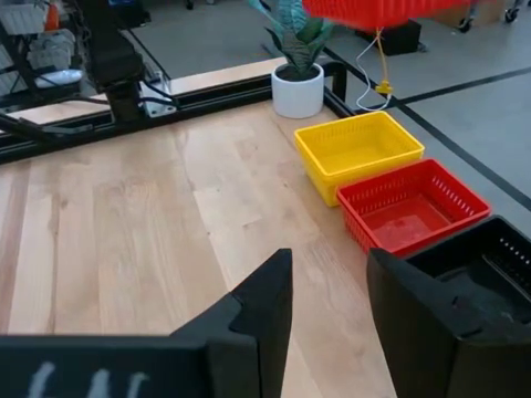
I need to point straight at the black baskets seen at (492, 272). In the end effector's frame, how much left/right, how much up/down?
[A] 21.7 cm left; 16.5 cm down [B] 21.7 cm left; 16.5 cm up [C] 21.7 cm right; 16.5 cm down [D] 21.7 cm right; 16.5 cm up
C

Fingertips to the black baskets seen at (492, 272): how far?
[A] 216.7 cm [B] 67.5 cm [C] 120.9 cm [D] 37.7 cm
D

